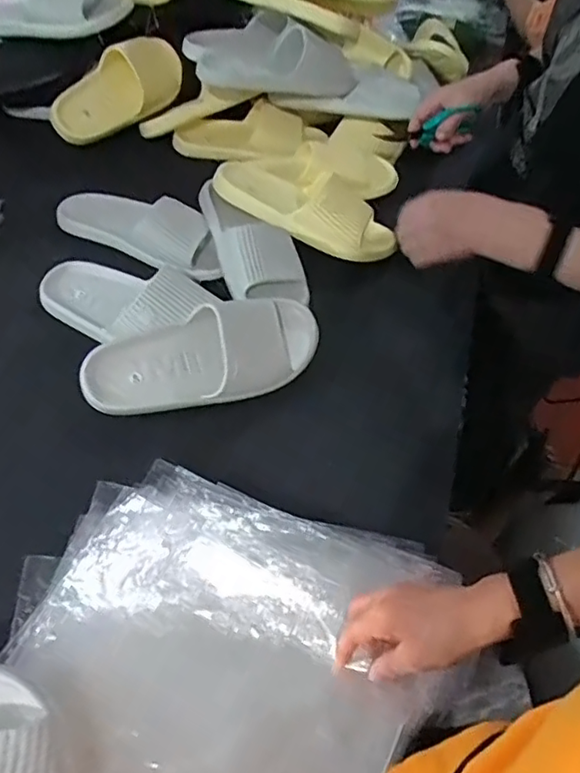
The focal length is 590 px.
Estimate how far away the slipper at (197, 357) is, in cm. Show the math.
Opposite edges: (80, 372), (318, 339)
True size parallel to the image plane: about 27.3 cm
Size in the image = sqrt((318 - 80)^2 + (372 - 339)^2) = 240 px
Distance from the camera = focal length * true size / size in the image = 590 * 27.3 / 240 = 67.1 cm
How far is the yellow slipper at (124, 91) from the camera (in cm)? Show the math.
Opposite edges: (50, 122), (178, 55)
True size parallel to the image plane: about 23.5 cm
Size in the image = sqrt((178 - 50)^2 + (122 - 55)^2) = 144 px
Distance from the camera = focal length * true size / size in the image = 590 * 23.5 / 144 = 96.3 cm
